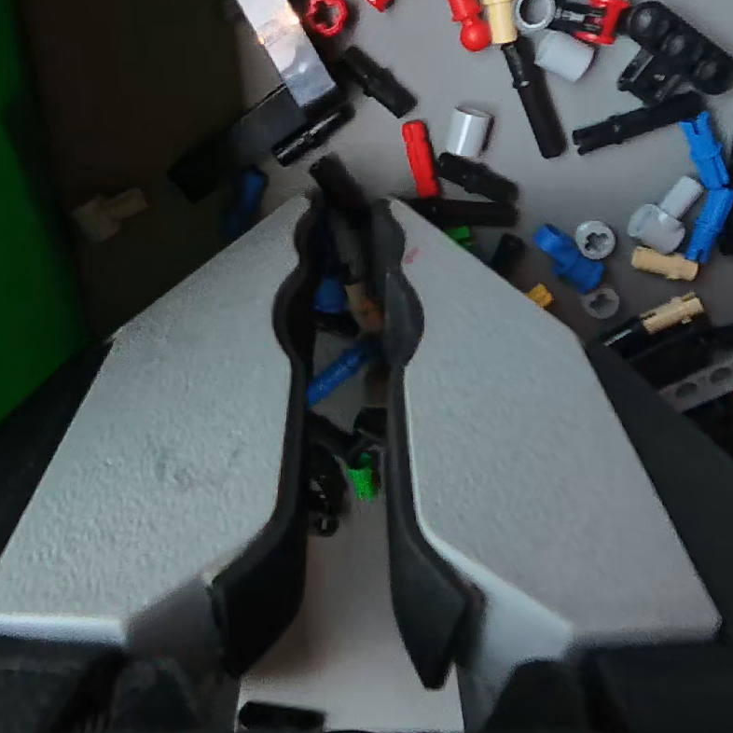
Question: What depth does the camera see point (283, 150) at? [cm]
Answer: 14.3 centimetres.

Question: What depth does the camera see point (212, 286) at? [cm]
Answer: 10.5 centimetres.

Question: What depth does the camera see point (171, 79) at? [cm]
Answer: 14.1 centimetres.

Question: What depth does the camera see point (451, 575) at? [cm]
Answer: 7.2 centimetres.

